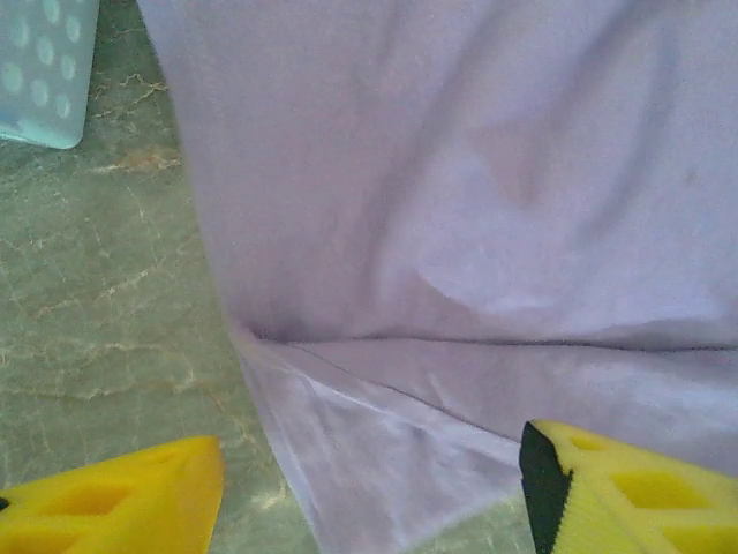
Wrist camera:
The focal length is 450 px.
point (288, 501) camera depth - 21.5 centimeters
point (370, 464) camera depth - 21.6 centimeters
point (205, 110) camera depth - 20.0 centimeters
